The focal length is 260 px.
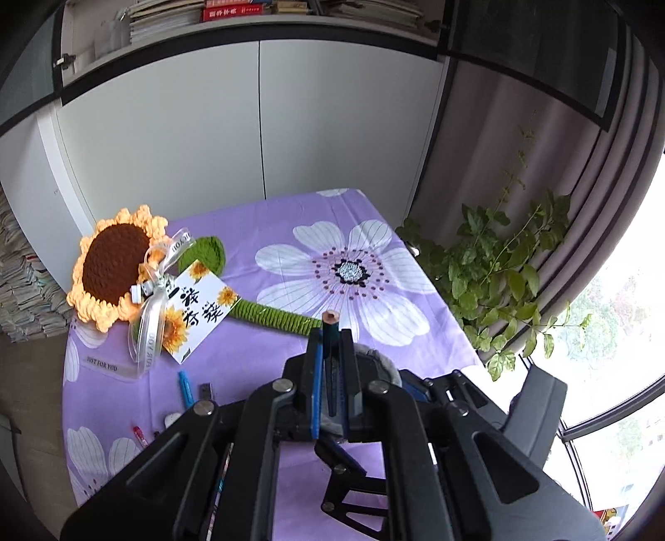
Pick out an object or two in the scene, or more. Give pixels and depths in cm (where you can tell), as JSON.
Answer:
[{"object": "purple flowered tablecloth", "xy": [266, 233], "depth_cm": 40.1}, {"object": "translucent satin ribbon", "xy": [102, 366]}, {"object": "white sunflower-printed gift card", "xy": [195, 310], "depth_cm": 26.5}]

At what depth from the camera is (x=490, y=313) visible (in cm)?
55.4

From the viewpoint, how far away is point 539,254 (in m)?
0.520

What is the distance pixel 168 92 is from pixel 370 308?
0.592 meters

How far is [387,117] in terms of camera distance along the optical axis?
2.028 ft

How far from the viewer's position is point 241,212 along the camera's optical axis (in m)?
0.431

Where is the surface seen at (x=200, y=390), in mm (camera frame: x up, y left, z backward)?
(-130, 146, -231)

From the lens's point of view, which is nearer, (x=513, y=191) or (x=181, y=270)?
(x=181, y=270)

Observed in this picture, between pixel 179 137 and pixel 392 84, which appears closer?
pixel 179 137

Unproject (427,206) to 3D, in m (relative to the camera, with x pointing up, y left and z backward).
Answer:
(0.251, -0.358, -0.909)

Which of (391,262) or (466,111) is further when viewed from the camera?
(466,111)

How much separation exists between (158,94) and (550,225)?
954 millimetres

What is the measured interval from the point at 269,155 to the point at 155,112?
12.47 inches

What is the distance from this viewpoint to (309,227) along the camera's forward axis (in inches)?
16.48

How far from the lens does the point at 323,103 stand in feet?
1.753

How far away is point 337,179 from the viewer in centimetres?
73.0

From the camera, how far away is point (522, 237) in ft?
1.631

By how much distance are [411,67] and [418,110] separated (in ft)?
0.472
